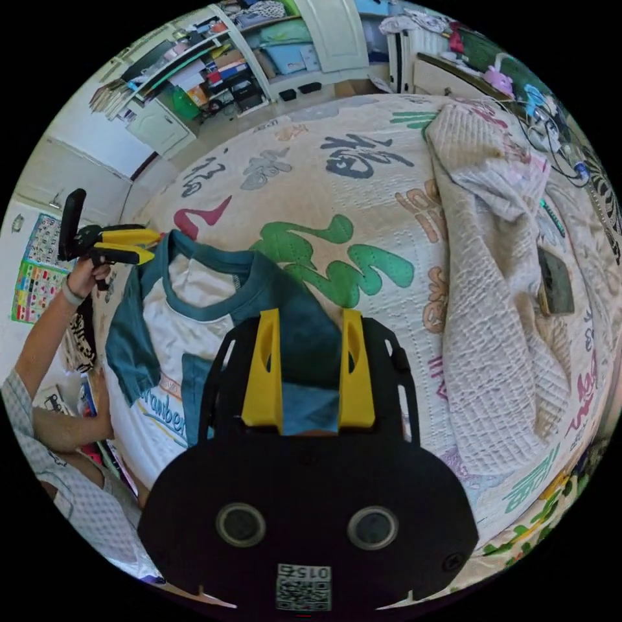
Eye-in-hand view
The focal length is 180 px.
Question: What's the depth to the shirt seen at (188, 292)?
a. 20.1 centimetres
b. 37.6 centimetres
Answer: a

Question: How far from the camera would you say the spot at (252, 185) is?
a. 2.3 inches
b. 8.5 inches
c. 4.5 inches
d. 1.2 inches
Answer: b

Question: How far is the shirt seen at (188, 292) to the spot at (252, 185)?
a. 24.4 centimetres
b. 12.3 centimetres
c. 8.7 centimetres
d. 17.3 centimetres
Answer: d

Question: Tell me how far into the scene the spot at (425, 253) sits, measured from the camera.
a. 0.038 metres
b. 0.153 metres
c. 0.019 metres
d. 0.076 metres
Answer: b

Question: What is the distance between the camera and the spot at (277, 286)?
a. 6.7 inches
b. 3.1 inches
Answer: a

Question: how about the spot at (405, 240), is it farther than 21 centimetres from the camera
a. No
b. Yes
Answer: a

